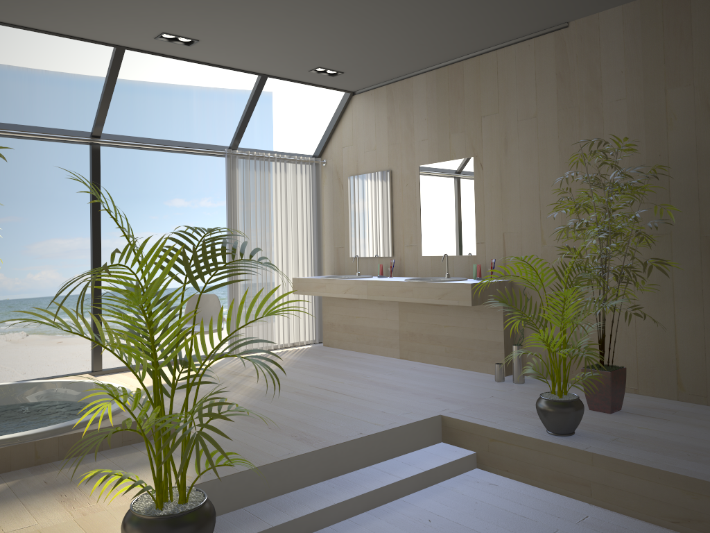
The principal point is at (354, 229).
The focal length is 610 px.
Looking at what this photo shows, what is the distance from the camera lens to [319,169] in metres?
6.94

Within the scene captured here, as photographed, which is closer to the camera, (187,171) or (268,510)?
(268,510)

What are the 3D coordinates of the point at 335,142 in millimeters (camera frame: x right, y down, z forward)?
(-213, -971, 6858)

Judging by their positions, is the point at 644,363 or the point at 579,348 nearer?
the point at 579,348

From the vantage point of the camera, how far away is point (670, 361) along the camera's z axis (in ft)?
13.5

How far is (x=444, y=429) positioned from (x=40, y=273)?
13.3 metres

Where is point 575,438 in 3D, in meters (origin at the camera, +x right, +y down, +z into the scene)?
(1.20, 1.13, 3.33)

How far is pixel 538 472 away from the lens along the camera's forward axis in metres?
3.34

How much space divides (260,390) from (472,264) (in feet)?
6.91

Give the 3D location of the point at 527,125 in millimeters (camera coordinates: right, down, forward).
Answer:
(1400, -844, 4968)

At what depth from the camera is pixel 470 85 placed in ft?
17.8

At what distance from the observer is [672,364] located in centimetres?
411

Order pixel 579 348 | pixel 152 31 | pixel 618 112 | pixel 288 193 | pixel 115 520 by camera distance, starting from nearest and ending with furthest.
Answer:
pixel 115 520 → pixel 579 348 → pixel 618 112 → pixel 152 31 → pixel 288 193

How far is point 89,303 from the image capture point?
14992 millimetres

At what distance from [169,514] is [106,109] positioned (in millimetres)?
4234

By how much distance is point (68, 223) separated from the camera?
48.6 ft

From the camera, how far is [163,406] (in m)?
2.06

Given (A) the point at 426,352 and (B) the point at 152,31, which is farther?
(A) the point at 426,352

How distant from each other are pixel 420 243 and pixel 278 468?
124 inches

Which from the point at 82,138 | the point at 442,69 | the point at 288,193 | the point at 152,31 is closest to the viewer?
the point at 152,31

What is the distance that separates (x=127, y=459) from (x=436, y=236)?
11.1 feet

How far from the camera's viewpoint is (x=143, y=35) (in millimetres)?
4759

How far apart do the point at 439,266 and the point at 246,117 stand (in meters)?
2.42
